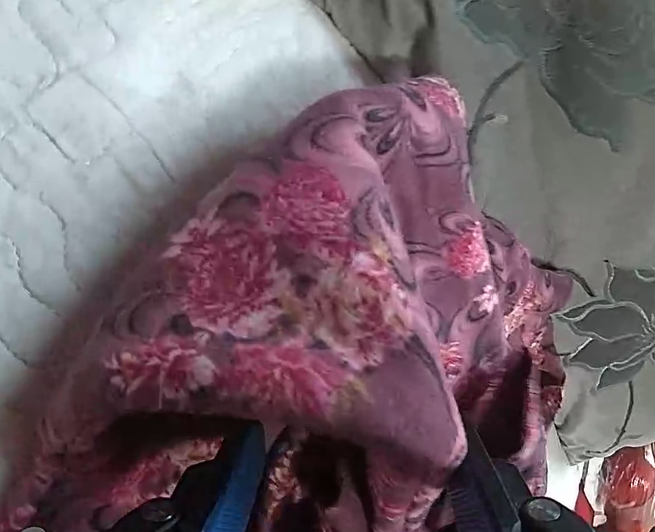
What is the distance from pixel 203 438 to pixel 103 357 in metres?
0.03

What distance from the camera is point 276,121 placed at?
0.17 metres

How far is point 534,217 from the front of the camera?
269 millimetres

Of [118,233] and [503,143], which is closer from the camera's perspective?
[118,233]

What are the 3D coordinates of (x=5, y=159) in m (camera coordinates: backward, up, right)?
(-0.095, 0.031, -0.086)

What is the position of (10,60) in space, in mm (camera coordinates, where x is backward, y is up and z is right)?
(-94, 60, -91)

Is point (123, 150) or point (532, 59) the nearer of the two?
point (123, 150)

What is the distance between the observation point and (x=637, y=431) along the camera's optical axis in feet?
1.39

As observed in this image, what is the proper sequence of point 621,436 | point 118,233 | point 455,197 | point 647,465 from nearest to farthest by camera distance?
point 118,233 < point 455,197 < point 621,436 < point 647,465

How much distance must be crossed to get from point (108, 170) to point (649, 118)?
0.29 metres

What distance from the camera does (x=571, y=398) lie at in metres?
0.40

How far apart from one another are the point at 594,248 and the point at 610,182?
0.05 metres

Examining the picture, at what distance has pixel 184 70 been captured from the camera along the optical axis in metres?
0.14

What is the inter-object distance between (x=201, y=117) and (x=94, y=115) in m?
0.04

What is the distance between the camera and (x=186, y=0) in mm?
142

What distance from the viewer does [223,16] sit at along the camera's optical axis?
0.15m

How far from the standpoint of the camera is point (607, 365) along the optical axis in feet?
1.18

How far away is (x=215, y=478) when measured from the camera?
8.5 centimetres

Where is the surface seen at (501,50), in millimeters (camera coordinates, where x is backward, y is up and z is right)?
(-209, 118, 90)

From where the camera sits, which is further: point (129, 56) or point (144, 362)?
point (129, 56)

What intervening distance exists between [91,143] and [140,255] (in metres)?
0.04

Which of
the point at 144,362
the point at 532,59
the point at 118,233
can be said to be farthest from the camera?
the point at 532,59
